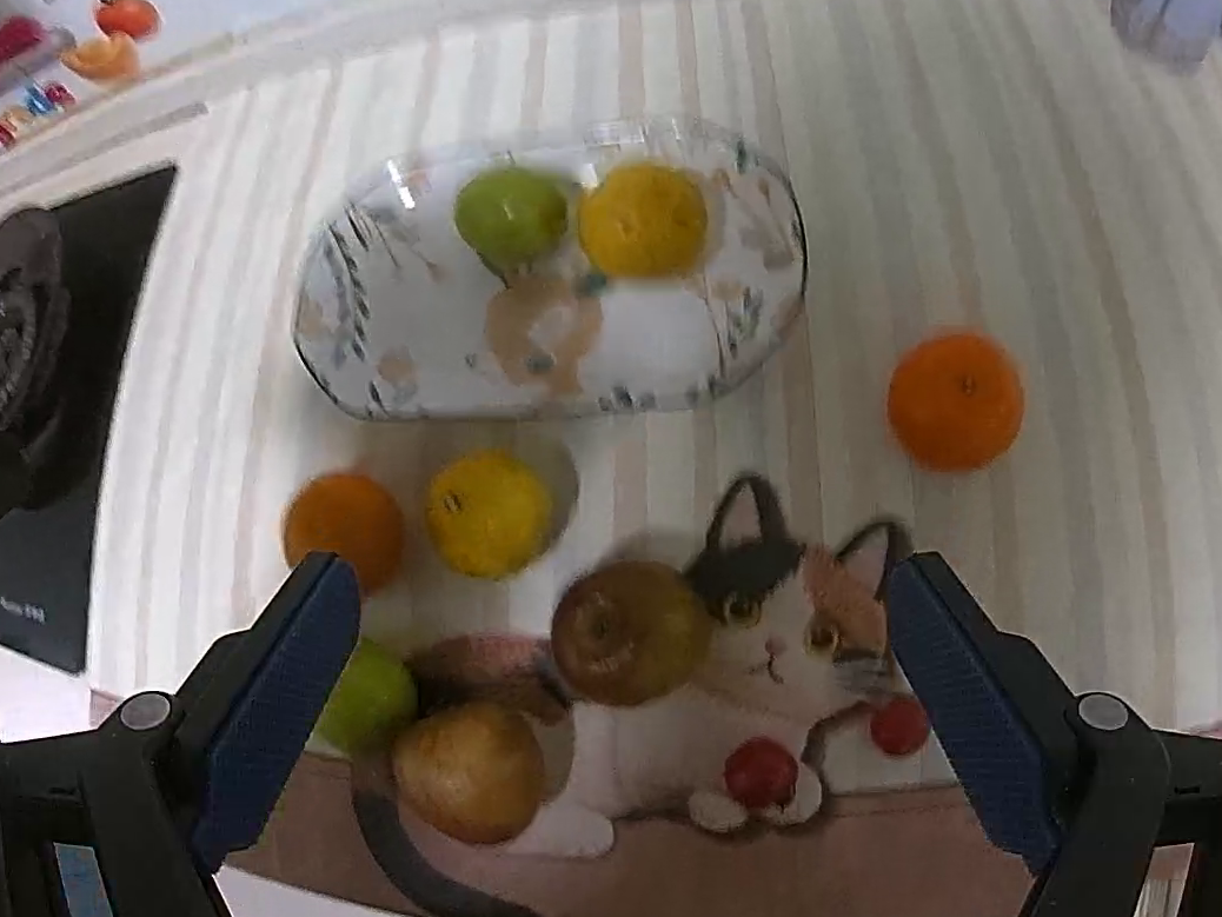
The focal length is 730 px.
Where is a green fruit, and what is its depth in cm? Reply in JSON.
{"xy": [511, 216], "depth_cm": 34.4}
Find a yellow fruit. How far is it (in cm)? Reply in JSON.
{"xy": [644, 221], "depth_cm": 32.1}
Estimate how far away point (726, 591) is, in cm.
31.6
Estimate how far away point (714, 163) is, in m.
0.371
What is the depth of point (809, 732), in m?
0.285
